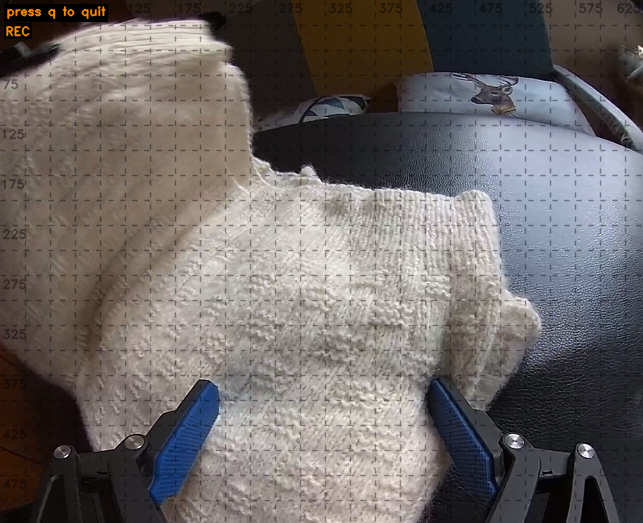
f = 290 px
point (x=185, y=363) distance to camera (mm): 116
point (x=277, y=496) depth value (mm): 70
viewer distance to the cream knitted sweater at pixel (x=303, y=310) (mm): 119
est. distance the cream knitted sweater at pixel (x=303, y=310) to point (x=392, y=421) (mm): 58
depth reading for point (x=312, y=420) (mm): 91
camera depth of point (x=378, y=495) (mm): 67
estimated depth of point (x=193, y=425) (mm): 76
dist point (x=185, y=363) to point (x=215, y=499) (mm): 64
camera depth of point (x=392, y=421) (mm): 87
